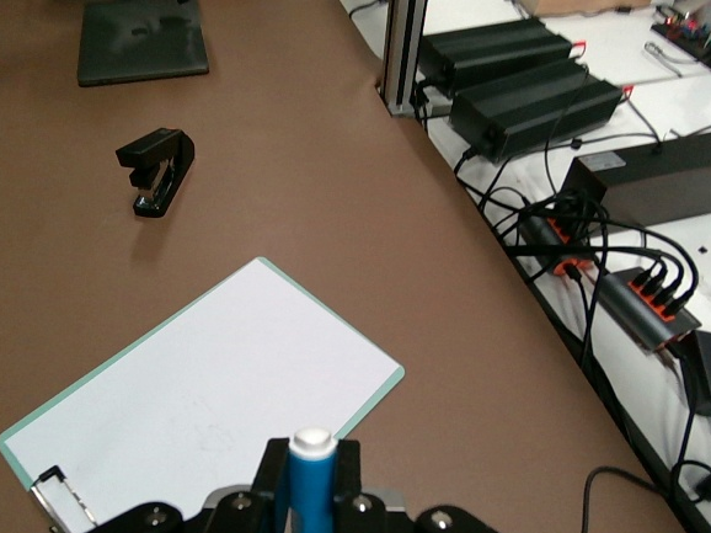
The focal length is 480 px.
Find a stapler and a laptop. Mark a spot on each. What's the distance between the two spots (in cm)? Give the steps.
Stapler: pixel (160, 156), depth ~ 57.5 cm
Laptop: pixel (135, 40), depth ~ 85.7 cm
Offset in the image plane ~ 33.7 cm
Depth offset = 85.7 - 57.5 = 28.2 cm
Distance = sqrt(offset in the image plane**2 + depth offset**2) = sqrt(33.7**2 + 28.2**2) = 43.9 cm
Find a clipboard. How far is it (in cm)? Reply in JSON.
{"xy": [170, 424], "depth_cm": 43.0}
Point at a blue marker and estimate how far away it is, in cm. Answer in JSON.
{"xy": [313, 446], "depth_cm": 14.7}
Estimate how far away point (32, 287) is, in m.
0.521
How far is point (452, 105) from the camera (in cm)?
73.6
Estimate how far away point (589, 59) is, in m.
0.917
